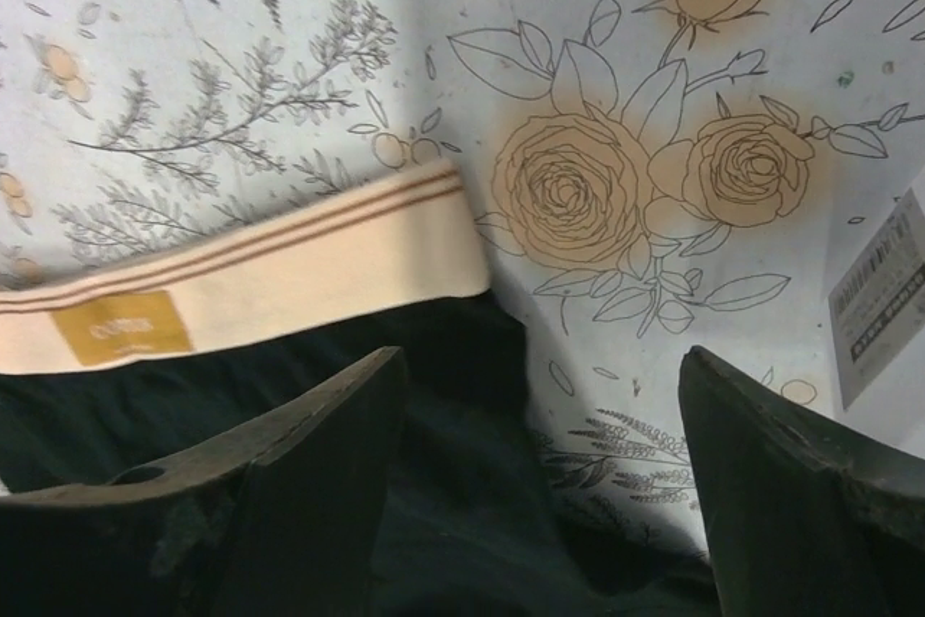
**Question:** Reading the camera's view from left to right, is the gripper reached before the barcode tag at (895, 286)?
[A] yes
[B] no
**Answer:** [A] yes

**Question:** Which answer, left or right, is the mistaken side of the gripper where the barcode tag at (895, 286) sits in the camera view?
[A] right
[B] left
**Answer:** [B] left

